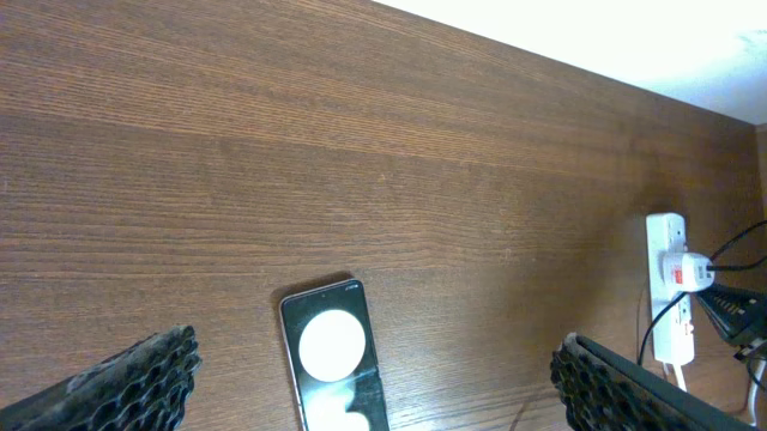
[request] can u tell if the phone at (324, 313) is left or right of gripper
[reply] Left
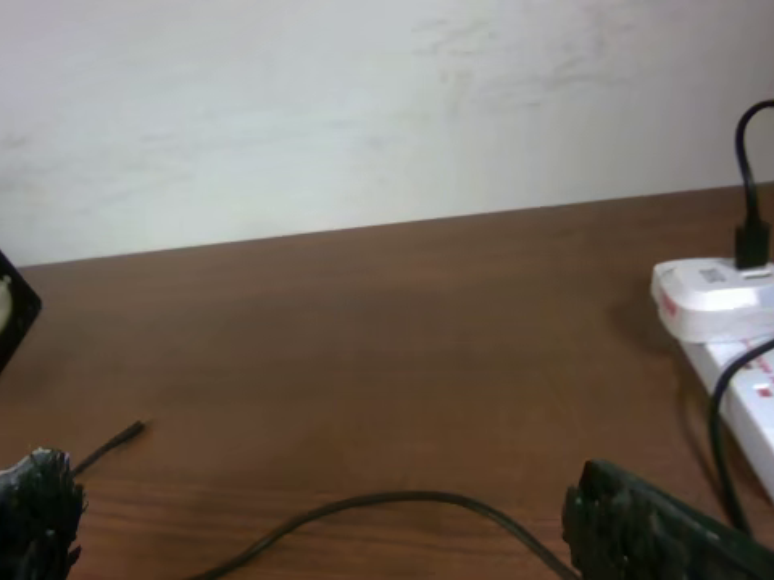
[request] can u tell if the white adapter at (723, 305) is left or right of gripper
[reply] Right
